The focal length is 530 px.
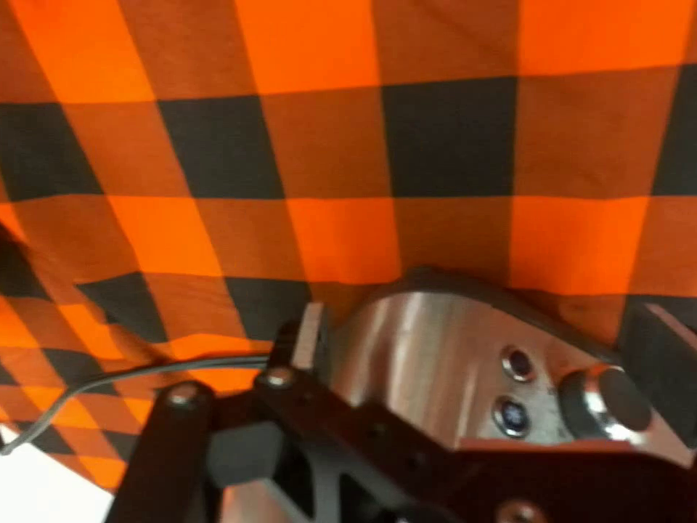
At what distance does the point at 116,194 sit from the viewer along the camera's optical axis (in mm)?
229

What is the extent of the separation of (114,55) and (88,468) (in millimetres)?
380

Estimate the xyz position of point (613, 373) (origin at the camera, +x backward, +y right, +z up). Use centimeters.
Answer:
(-17.2, 8.8, -3.7)

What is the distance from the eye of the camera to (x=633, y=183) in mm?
162

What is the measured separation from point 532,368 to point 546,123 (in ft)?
0.27

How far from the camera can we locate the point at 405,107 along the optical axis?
0.17m

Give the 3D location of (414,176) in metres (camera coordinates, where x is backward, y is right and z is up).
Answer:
(-0.183, 0.023, 0.030)

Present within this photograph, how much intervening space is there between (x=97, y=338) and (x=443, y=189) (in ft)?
0.75

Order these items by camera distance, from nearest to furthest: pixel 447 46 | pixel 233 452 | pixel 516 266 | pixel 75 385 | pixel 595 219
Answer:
pixel 233 452, pixel 447 46, pixel 595 219, pixel 516 266, pixel 75 385

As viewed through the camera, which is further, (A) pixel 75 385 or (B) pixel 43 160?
(A) pixel 75 385

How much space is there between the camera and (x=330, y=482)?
9.7 centimetres

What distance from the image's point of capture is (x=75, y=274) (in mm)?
259

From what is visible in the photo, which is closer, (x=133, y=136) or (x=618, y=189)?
(x=618, y=189)

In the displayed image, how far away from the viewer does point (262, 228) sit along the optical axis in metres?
0.22

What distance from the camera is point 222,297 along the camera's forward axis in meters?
0.25

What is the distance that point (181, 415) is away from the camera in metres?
0.10

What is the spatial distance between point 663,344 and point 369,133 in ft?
0.35

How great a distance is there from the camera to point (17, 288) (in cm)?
29.9

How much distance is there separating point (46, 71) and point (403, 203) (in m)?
0.14

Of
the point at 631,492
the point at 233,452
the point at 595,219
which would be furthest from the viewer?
the point at 595,219

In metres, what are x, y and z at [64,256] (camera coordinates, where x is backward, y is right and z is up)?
(-0.252, -0.130, 0.003)

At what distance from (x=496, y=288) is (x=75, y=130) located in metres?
0.17

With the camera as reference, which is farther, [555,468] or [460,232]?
[460,232]
